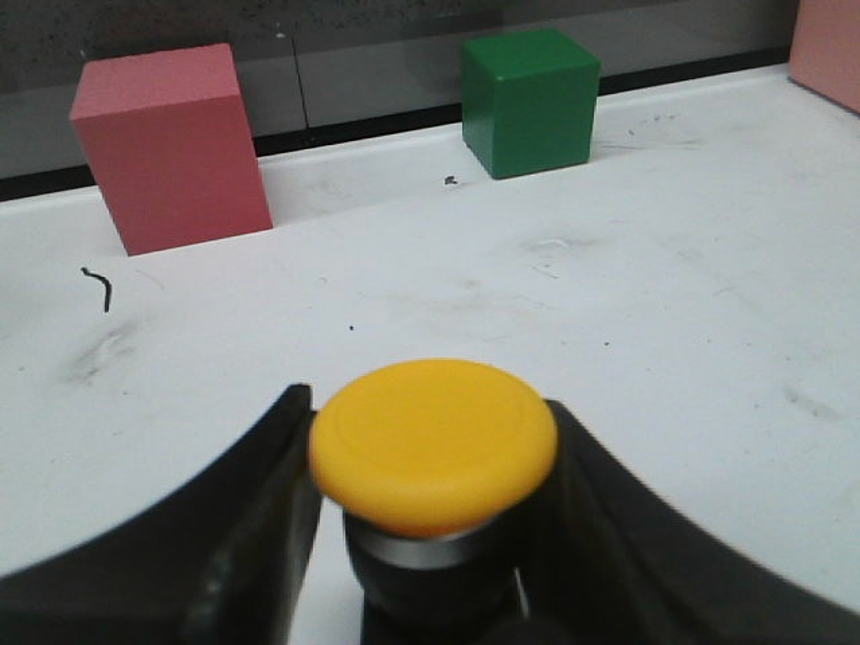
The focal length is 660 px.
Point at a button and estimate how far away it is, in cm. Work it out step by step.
Location: (427, 446)
Edge pixels: (309, 448), (555, 448)
Apparent size = 555 − 309 = 246 px
Actual size ≈ 3.6 cm
Distance = focal length × actual size / apparent size = 660 × 3.6 / 246 = 9.7 cm
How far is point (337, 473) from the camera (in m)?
0.090
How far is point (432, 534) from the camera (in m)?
0.087
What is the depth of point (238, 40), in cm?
30.0
